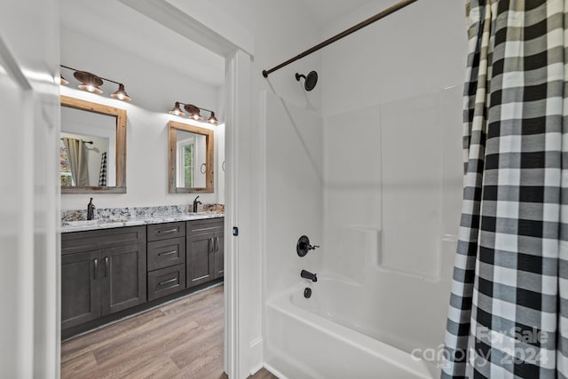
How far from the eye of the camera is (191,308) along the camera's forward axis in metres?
2.39

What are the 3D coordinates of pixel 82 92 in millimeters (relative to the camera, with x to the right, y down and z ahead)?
(-1959, -943, 2365)

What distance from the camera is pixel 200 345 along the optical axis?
1819mm

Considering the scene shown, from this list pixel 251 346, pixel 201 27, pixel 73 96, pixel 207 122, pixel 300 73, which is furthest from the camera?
pixel 207 122

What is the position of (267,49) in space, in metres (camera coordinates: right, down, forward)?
(-0.11, -0.95, 1.65)

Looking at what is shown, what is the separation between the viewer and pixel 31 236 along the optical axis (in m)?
0.31

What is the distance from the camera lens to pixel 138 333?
197 cm

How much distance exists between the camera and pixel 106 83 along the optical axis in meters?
2.49

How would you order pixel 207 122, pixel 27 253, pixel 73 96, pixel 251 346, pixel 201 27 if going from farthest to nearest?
pixel 207 122
pixel 73 96
pixel 251 346
pixel 201 27
pixel 27 253

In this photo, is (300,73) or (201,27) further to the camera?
(300,73)

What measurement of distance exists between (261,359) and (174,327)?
92 centimetres

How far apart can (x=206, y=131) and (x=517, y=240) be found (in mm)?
3325

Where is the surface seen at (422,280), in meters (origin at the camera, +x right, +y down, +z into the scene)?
(0.92, 0.60, 1.61)

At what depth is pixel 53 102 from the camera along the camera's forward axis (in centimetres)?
51

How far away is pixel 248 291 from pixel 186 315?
1.16 meters

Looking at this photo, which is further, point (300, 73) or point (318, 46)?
point (300, 73)

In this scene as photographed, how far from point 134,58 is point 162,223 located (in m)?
1.85

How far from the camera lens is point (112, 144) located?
2547 mm

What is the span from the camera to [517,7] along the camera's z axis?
2.37 ft

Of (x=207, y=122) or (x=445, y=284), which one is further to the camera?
(x=207, y=122)

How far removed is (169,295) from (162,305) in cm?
11

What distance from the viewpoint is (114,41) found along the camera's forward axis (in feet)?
7.95

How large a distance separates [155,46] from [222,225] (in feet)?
6.68
